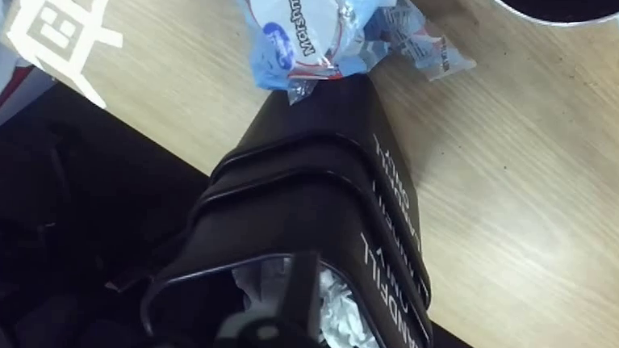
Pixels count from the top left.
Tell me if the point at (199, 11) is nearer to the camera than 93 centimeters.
yes
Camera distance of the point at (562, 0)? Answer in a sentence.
From the lens, the point at (562, 0) is about 43.4 centimeters away.
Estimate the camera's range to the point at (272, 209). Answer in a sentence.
Relative to the camera, the point at (272, 209) sits at a depth of 33.0 centimeters.
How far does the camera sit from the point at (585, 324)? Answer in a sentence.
In this image, the depth of the point at (585, 324) is roughly 63.7 centimeters.
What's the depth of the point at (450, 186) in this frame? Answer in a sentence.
The point at (450, 186) sits 57.8 centimeters from the camera.
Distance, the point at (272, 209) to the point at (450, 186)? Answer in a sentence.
Measured point to point, the point at (272, 209) and the point at (450, 186) are 29.6 centimeters apart.
